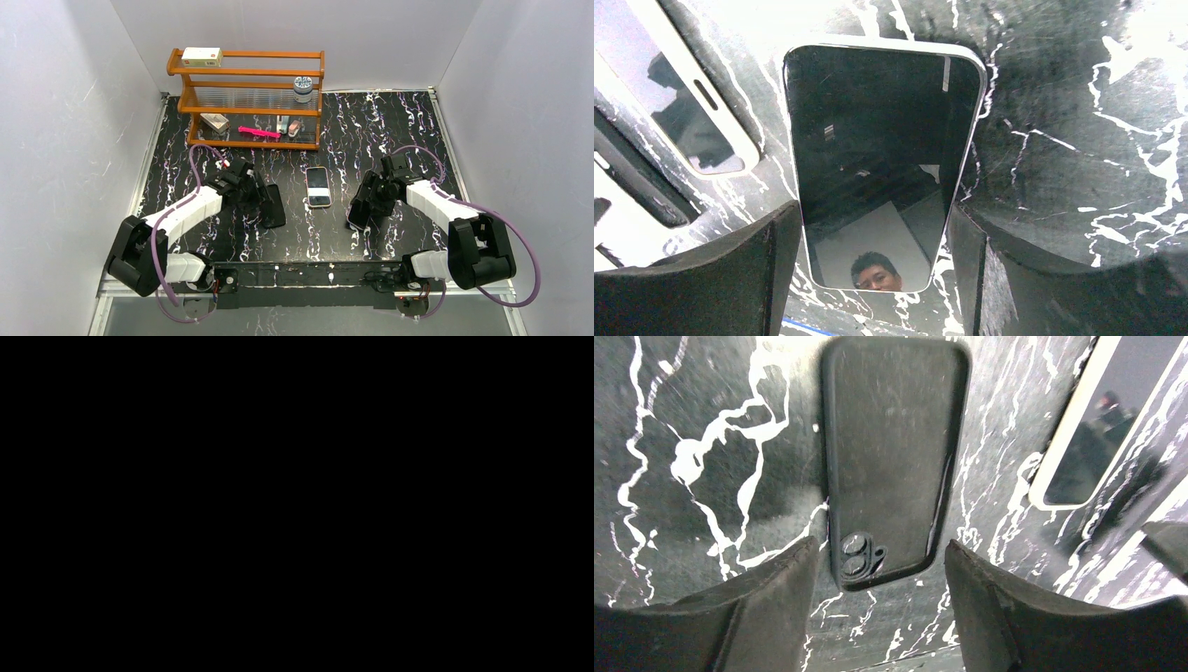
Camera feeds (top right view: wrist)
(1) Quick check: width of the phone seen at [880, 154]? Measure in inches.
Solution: 2.7
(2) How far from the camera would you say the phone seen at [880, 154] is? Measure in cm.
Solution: 12.4
